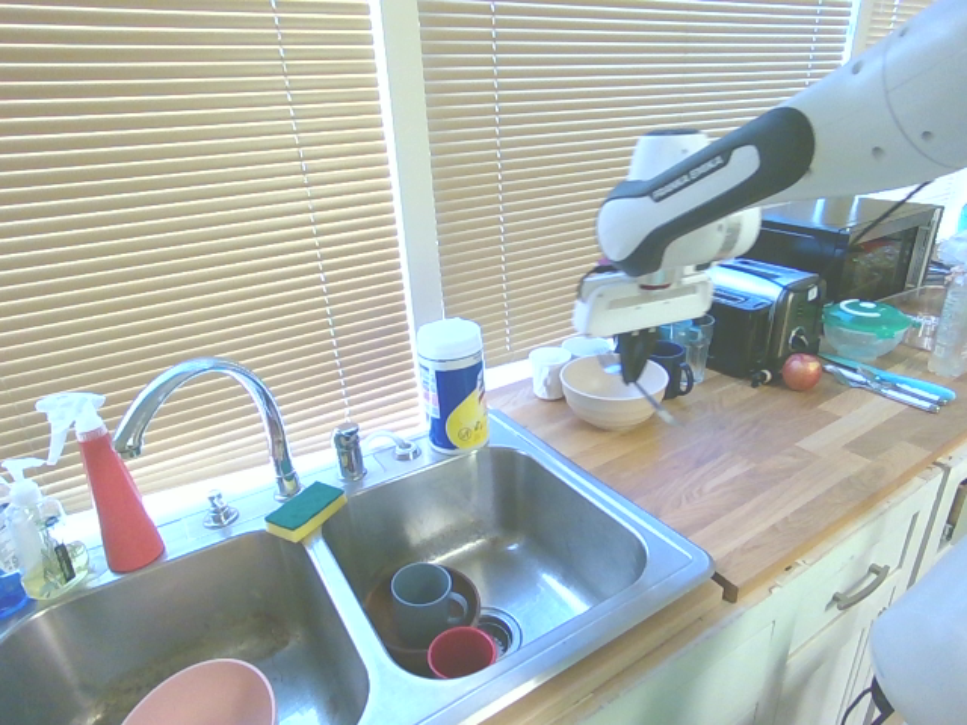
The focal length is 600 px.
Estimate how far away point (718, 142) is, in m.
0.503
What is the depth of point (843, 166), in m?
0.441
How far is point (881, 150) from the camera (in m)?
0.419
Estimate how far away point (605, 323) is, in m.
0.787
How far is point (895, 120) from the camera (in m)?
0.407
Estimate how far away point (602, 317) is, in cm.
78.1
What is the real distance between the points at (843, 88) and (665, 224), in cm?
17.5
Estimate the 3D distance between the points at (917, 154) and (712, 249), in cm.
23.2
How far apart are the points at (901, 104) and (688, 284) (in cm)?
39.6
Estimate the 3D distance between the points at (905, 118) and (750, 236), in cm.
23.0
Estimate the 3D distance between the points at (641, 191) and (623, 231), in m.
0.044
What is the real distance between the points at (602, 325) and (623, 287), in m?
0.056
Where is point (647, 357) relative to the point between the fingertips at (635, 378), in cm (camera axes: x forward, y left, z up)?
-3.0, -1.0, 3.1
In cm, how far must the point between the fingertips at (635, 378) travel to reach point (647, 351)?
5.4
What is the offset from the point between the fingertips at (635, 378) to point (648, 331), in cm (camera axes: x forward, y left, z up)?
-5.4, -0.5, 6.7
